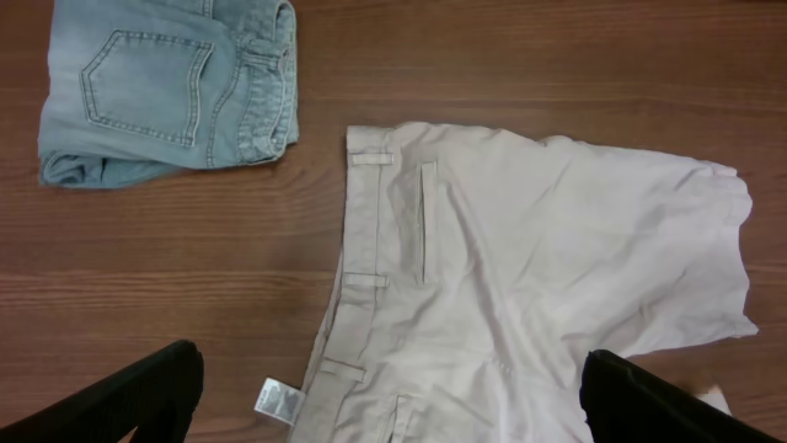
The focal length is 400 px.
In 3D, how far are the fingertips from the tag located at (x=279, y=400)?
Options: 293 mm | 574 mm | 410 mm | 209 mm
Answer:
410 mm
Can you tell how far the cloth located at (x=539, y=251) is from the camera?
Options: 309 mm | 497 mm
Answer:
497 mm
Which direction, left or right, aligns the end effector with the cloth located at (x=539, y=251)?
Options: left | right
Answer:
right
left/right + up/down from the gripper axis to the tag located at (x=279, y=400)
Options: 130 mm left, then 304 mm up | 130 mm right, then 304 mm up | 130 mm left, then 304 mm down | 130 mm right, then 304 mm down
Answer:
130 mm left, then 304 mm down
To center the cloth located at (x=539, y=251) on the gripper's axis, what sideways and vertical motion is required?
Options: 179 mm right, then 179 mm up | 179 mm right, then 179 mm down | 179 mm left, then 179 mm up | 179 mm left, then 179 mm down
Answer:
179 mm right, then 179 mm down
